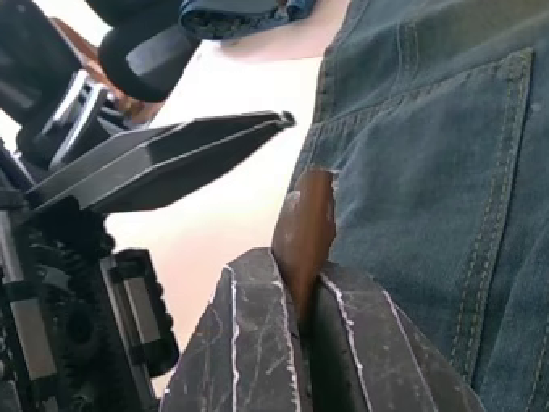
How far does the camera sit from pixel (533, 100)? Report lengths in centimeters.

Approximately 28.0cm

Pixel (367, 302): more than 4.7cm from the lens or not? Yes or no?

Yes

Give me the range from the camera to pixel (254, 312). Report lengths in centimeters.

Approximately 7.5cm

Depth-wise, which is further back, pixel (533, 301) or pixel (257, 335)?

Pixel (533, 301)

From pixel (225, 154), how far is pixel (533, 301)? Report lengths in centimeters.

Approximately 13.3cm

